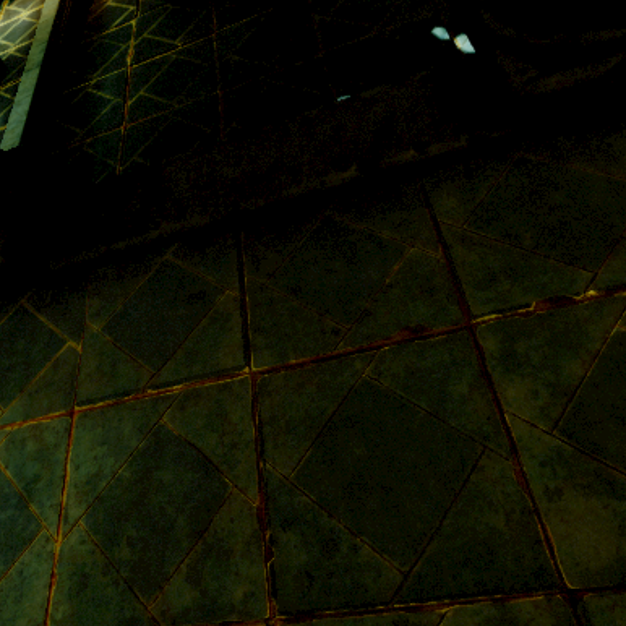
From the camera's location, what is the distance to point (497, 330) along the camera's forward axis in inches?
101

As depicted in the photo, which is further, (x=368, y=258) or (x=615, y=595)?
(x=368, y=258)

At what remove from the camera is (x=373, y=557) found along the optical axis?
2253 mm

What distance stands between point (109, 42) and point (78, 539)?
20.9 ft

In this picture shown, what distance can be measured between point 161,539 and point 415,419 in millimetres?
1312

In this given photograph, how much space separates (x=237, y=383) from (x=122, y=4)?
6935 millimetres

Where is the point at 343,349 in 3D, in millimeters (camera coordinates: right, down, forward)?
(134, 178, 2694)

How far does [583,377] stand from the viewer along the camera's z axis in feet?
7.81

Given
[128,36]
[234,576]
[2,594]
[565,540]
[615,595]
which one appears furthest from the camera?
[128,36]

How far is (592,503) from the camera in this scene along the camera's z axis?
2.16 m

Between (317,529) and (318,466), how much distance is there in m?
0.27

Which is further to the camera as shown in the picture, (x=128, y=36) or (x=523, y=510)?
(x=128, y=36)

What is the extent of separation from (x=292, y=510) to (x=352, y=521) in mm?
271

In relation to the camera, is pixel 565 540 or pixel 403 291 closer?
pixel 565 540

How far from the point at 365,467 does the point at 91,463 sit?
1.45 m

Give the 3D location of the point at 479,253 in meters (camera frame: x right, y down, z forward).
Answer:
(0.82, -0.31, 2.73)

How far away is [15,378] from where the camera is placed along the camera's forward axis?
312 centimetres

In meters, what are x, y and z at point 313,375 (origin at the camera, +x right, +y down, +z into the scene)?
(-0.01, 0.31, 2.69)

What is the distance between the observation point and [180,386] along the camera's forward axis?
9.22 ft

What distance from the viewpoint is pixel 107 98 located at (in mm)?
5766

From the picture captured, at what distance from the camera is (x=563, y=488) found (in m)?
2.20

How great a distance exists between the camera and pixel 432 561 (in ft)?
7.22

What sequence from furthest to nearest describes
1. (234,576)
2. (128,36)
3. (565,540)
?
(128,36) → (234,576) → (565,540)
